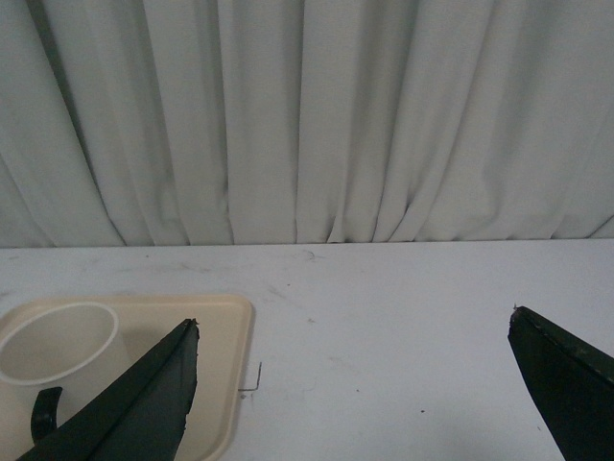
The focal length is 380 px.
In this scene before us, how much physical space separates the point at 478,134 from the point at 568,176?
15.9cm

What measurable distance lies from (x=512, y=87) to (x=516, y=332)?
498 millimetres

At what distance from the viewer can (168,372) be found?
0.081 metres

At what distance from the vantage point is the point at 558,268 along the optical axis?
56.9 cm

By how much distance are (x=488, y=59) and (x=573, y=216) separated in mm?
311

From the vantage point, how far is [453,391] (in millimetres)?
387

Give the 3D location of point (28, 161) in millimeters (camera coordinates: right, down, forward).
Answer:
(-378, -99, 513)

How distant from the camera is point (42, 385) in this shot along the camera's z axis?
0.963ft

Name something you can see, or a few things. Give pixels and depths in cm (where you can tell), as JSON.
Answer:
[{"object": "mug", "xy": [59, 351]}, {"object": "plate", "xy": [226, 380], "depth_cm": 39.7}]

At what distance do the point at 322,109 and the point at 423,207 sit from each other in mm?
217

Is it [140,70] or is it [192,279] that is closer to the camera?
[140,70]

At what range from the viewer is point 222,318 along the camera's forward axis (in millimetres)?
479

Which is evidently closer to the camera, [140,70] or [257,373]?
[257,373]

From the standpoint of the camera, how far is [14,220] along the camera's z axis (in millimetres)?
578

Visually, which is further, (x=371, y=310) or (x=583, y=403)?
(x=371, y=310)

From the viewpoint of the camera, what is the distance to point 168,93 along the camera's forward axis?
458mm

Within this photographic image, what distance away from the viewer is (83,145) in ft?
1.700

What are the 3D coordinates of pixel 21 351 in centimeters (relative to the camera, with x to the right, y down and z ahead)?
(-25.6, 10.5, 33.9)
